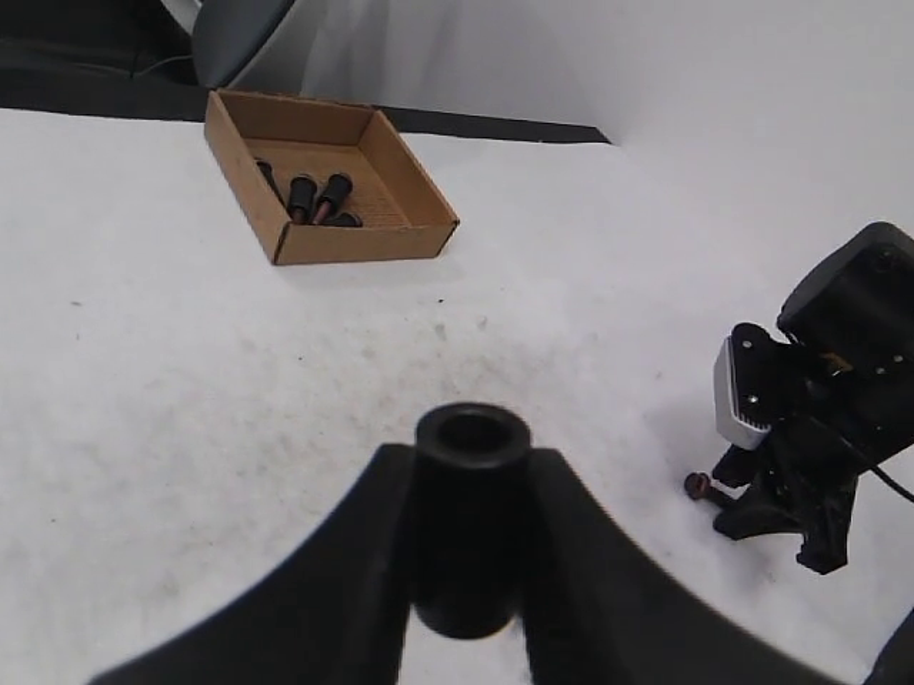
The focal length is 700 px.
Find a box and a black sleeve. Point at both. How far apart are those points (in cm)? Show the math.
Box: at (364, 241), depth ≈ 52.0 cm
Black sleeve: at (470, 521), depth ≈ 10.3 cm
Offset in the image plane ≈ 10.9 cm
Depth offset = 52.0 - 10.3 = 41.7 cm
Total distance = √(offset in the image plane² + depth offset²) = √(10.9² + 41.7²) = 43.1 cm
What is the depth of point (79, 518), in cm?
31.4
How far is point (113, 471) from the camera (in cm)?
33.5
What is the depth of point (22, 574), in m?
0.288
